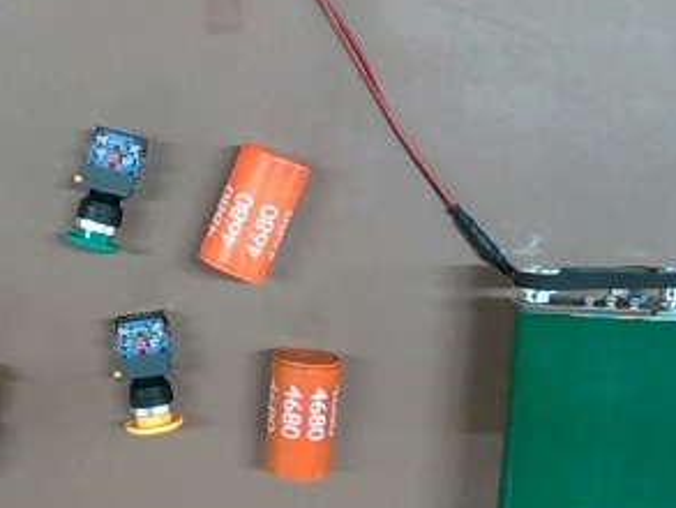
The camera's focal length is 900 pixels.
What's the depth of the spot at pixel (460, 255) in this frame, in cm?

It's roughly 62.4 cm from the lens.

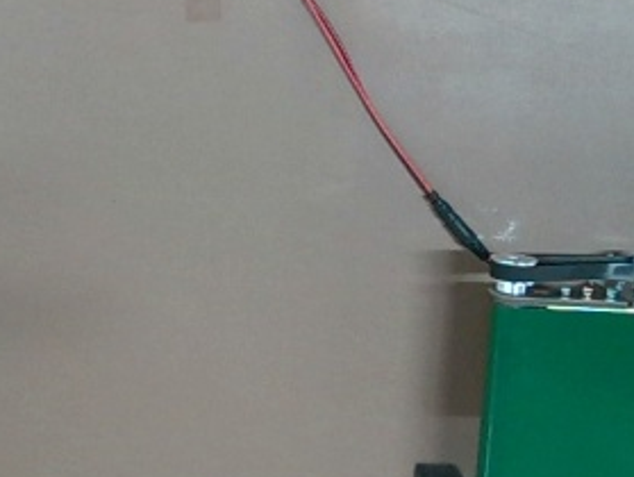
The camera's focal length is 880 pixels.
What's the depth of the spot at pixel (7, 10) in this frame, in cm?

It's roughly 54.7 cm from the lens.

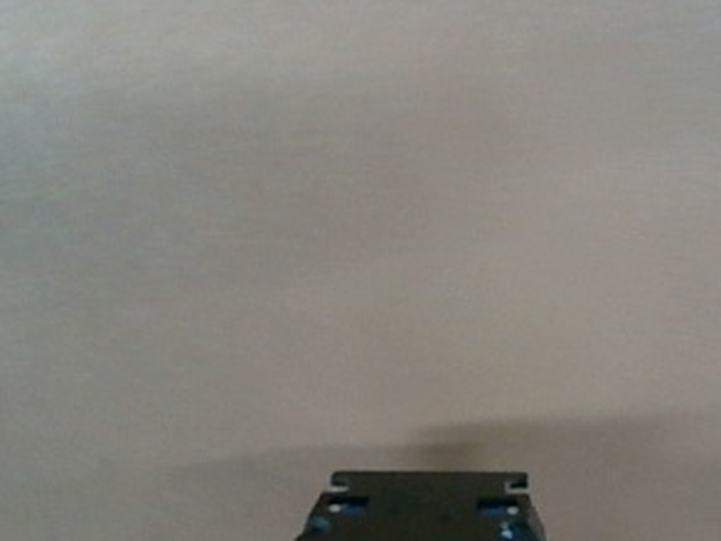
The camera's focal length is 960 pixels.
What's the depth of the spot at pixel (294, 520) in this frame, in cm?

It's roughly 18.0 cm from the lens.

